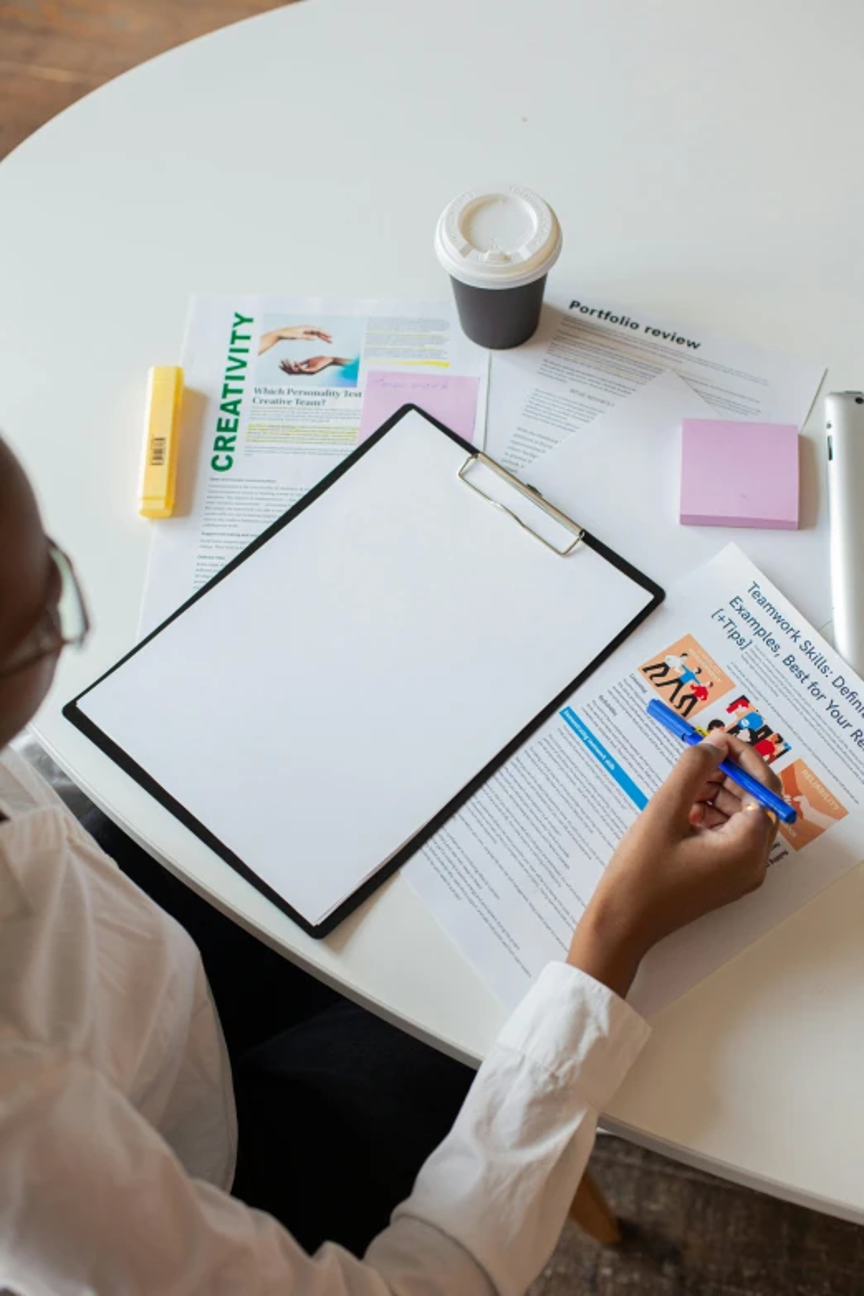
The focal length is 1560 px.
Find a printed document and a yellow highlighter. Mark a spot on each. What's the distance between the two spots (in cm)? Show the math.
Printed document: pixel (282, 416), depth ~ 104.7 cm
Yellow highlighter: pixel (161, 441), depth ~ 103.9 cm
Gap across the image ~ 8.1 cm
Depth gap = 104.7 - 103.9 = 0.8 cm
Distance = sqrt(gap across the image**2 + depth gap**2) = sqrt(8.1**2 + 0.8**2) = 8.1 cm
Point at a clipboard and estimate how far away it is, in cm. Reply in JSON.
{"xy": [366, 664], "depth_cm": 96.4}
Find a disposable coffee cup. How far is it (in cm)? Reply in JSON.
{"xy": [499, 260], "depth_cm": 95.6}
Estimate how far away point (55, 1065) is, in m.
0.765
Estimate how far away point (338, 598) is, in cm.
98.4
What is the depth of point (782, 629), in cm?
95.2
